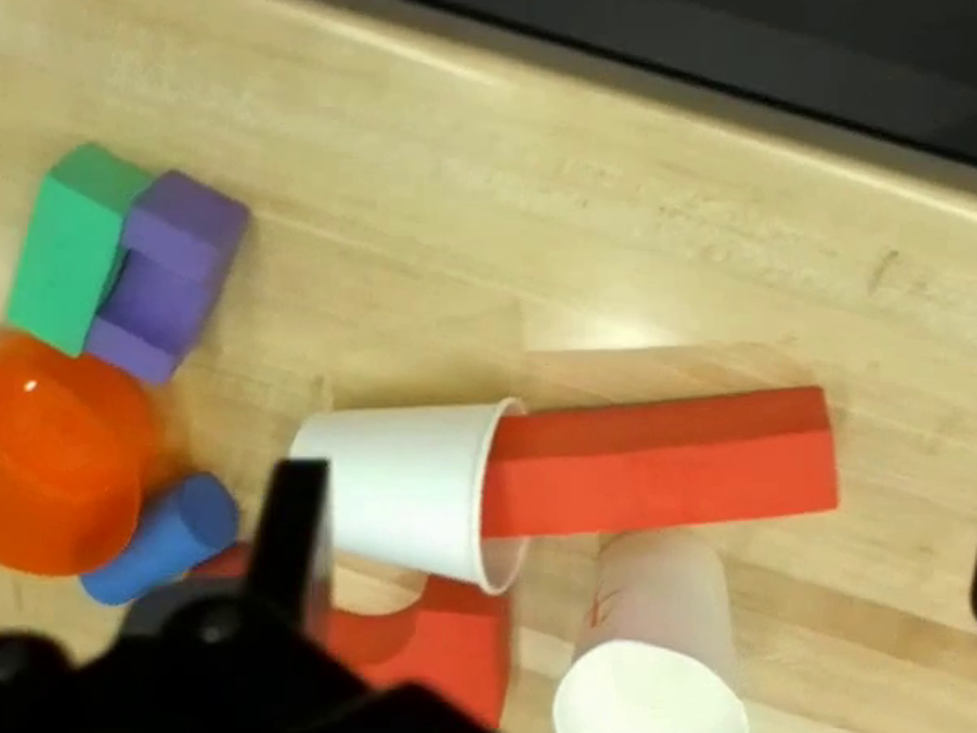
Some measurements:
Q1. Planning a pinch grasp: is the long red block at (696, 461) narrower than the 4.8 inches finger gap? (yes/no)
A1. yes

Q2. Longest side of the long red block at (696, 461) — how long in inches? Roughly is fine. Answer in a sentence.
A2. I'd guess 5 inches.

